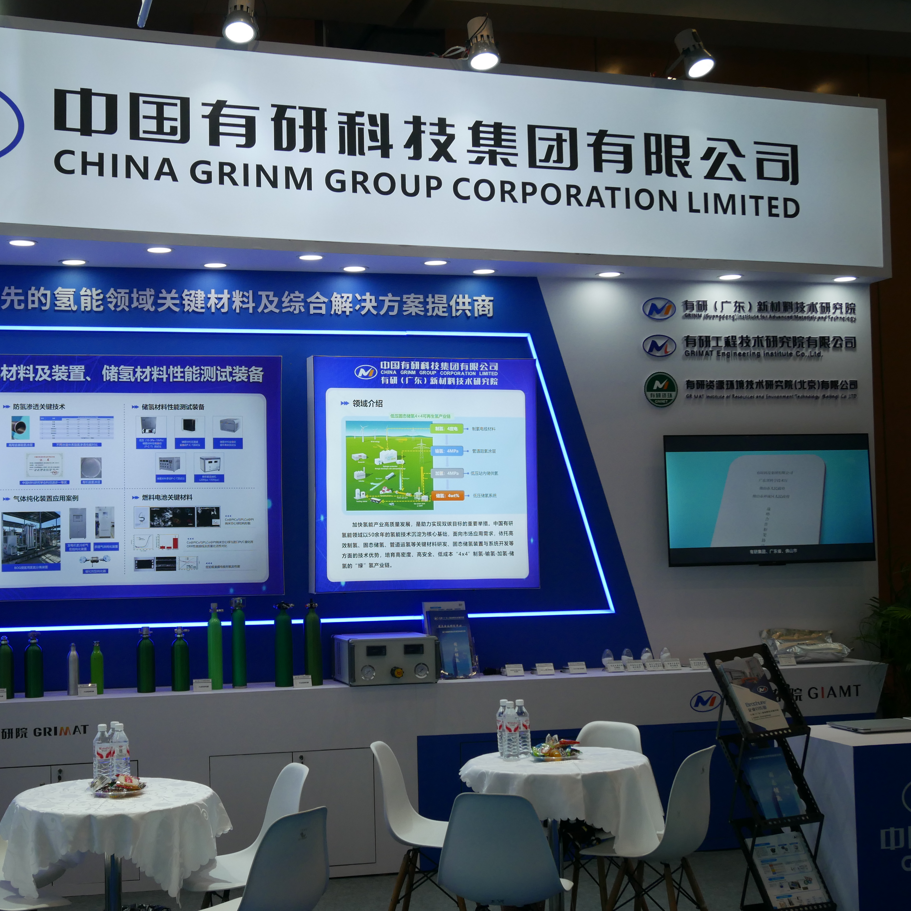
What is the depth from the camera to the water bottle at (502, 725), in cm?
571.8
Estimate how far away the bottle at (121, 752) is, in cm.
516.6
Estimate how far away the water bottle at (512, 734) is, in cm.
563.9
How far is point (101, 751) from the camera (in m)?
5.12
